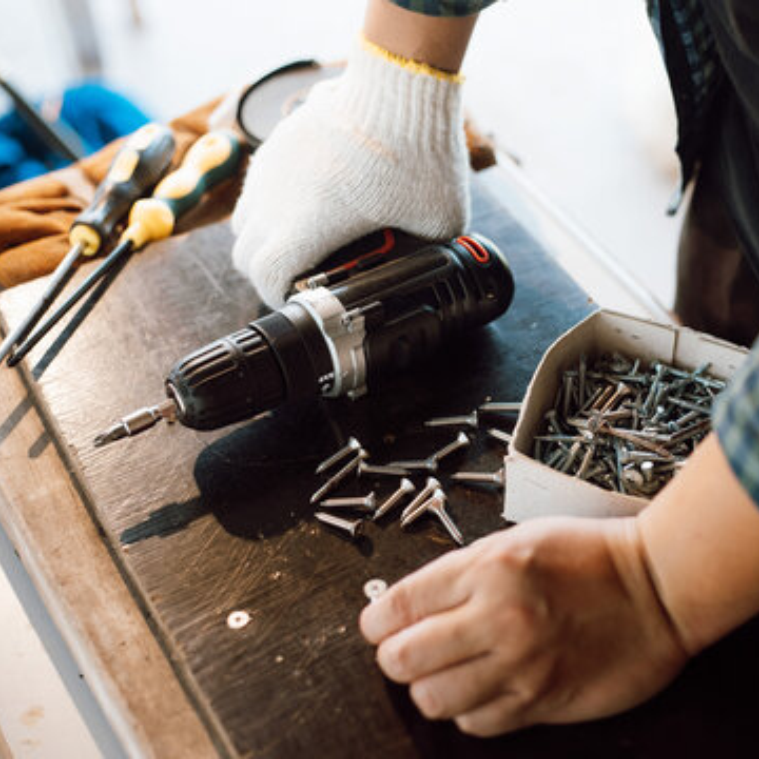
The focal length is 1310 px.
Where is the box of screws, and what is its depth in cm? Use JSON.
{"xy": [612, 416], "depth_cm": 61.0}
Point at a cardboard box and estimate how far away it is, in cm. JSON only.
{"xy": [542, 395], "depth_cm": 61.2}
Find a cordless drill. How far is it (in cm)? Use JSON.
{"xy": [336, 336], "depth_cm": 63.0}
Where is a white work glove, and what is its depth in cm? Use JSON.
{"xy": [355, 169], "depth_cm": 67.9}
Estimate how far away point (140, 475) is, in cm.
62.7
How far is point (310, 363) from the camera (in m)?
0.62
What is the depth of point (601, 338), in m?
0.65
